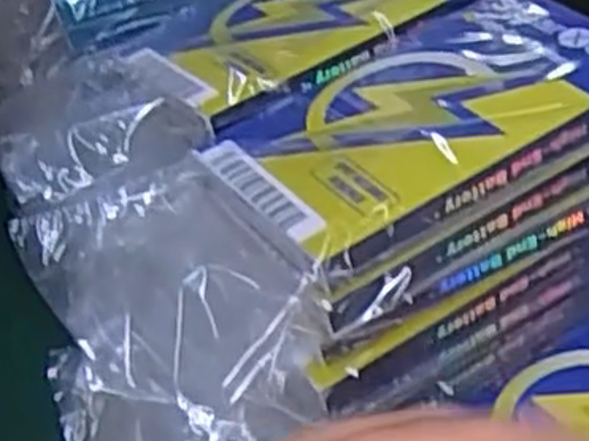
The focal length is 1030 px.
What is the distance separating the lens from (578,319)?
33.2 cm

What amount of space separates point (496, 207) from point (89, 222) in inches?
4.80

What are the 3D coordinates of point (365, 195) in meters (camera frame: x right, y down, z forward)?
(0.020, -0.007, 0.285)

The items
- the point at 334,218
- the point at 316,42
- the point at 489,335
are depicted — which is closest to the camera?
the point at 334,218

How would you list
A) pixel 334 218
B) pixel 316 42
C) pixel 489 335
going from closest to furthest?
pixel 334 218 → pixel 489 335 → pixel 316 42

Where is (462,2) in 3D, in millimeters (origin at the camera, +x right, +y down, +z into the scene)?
(59, -77, 360)

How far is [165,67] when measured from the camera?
1.196 ft

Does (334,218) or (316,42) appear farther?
(316,42)

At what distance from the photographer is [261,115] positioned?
33.1 centimetres

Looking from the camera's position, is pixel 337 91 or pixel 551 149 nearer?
pixel 551 149

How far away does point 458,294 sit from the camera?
301mm

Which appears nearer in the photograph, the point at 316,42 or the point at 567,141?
the point at 567,141

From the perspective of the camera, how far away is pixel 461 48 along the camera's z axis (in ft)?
1.096

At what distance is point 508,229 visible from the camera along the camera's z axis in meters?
0.298

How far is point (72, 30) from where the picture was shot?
46.1 centimetres

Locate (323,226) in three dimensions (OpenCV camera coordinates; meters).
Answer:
(0.008, 0.001, 0.279)

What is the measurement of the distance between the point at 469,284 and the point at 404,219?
0.040 metres

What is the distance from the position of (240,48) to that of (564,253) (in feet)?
0.433

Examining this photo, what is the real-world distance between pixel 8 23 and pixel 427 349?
25.0cm

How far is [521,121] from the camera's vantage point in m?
0.293

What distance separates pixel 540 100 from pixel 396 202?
57mm

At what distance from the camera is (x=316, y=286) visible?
272 millimetres

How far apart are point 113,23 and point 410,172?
0.739ft
